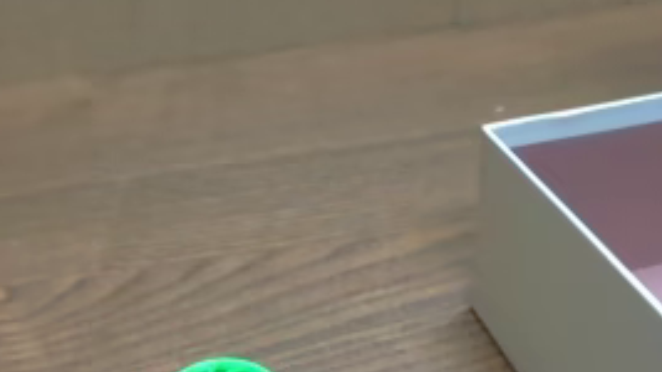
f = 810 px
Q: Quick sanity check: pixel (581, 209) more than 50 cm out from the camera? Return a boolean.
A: false
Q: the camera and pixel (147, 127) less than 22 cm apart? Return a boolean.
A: false
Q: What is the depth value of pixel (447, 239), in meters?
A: 0.407 m
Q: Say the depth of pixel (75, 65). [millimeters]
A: 576 mm
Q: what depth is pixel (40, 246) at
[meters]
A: 0.408 m
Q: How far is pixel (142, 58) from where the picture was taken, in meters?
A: 0.585 m
